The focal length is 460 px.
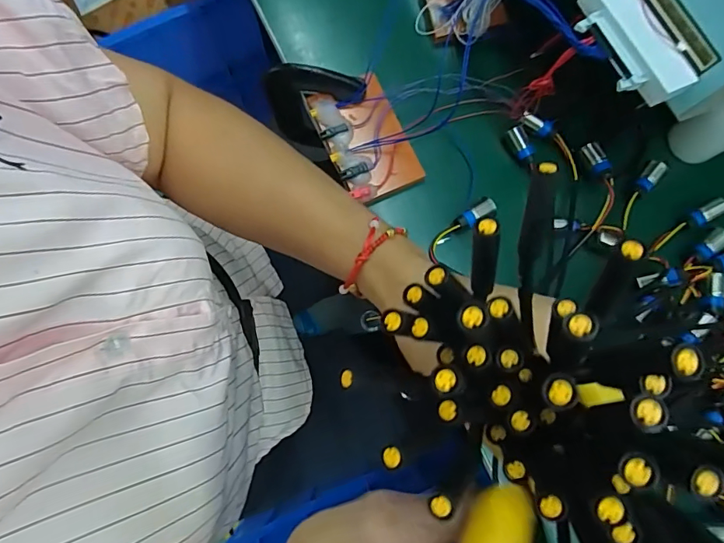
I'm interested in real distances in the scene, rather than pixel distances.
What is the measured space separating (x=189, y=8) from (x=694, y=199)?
2.586 feet

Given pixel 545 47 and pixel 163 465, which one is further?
pixel 545 47

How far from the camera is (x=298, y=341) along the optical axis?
1.765ft

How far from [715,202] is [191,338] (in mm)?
461

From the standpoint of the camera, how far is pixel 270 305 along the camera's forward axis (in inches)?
19.15

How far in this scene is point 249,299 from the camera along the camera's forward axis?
0.455 meters

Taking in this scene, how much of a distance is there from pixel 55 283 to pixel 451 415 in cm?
17.1

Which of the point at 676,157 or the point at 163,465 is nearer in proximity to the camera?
the point at 163,465

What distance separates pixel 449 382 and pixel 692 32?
358 millimetres

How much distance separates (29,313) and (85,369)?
3.6cm

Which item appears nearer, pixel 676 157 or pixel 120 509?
pixel 120 509

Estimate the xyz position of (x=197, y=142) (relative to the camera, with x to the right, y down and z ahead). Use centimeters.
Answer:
(-11.4, -8.9, 31.3)

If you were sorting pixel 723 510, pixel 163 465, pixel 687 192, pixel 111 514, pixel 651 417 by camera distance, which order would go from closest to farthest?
pixel 651 417 < pixel 111 514 < pixel 163 465 < pixel 723 510 < pixel 687 192

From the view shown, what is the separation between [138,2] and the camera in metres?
0.931

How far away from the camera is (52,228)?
19.4 cm

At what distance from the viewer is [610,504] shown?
112mm

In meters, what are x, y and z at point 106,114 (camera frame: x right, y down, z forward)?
(-0.147, -0.090, 0.259)

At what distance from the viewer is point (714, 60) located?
32.6 centimetres

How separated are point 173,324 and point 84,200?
76mm

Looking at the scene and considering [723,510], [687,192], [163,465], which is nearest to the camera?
[163,465]

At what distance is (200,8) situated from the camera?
30.75 inches

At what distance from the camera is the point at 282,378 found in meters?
0.478

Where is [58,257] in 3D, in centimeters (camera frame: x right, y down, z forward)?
(-13.2, -0.6, 19.5)
